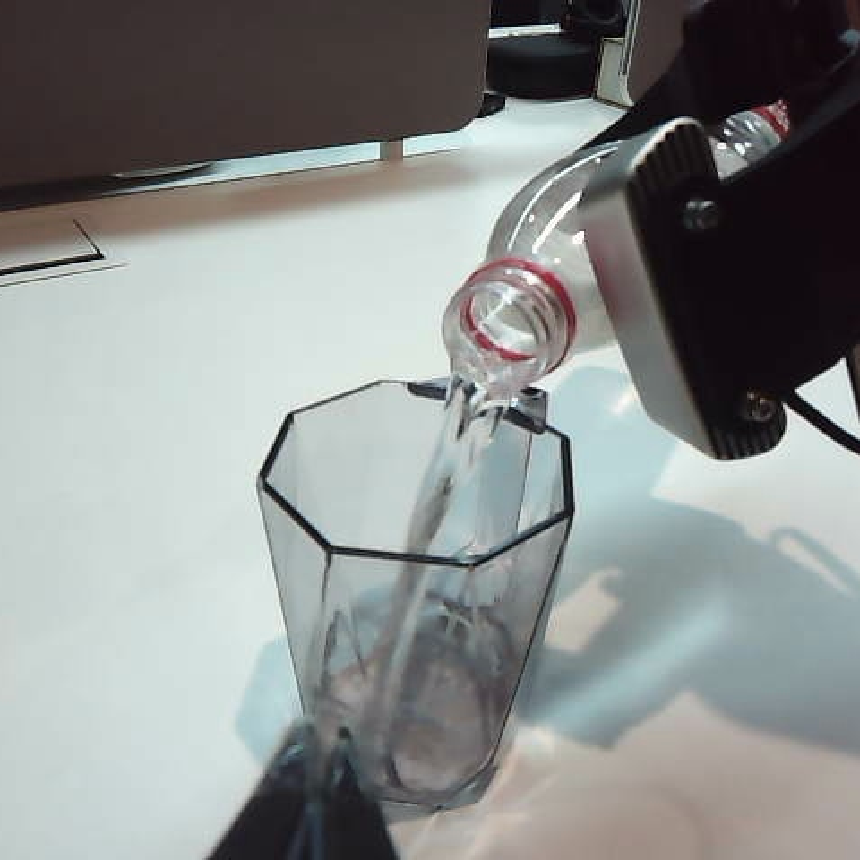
Report fingertip-to-bottle range. A rough figure will do. Spell it out.
Answer:
fourteen centimetres
